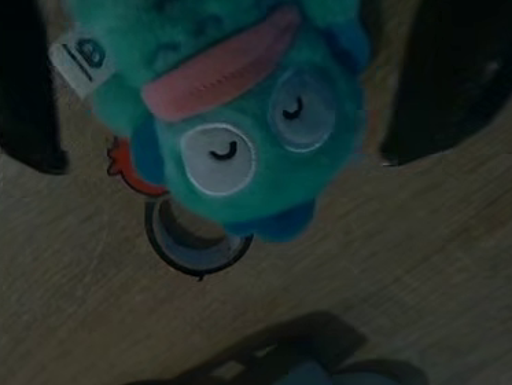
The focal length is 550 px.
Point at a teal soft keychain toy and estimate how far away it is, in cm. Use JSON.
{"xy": [235, 37], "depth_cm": 14.3}
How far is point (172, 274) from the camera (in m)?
0.268
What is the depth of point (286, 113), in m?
0.151
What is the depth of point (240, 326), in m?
0.293
